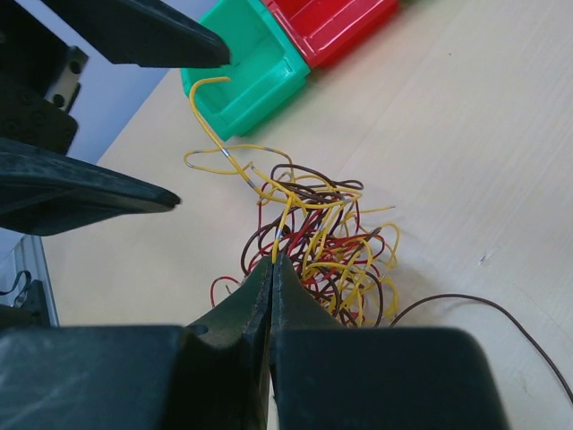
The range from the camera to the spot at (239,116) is 0.38m.
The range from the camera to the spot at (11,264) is 0.67m.
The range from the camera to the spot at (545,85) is 0.24m.
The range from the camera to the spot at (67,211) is 0.15m.
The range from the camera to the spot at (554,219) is 0.20m.
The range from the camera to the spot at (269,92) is 0.37m.
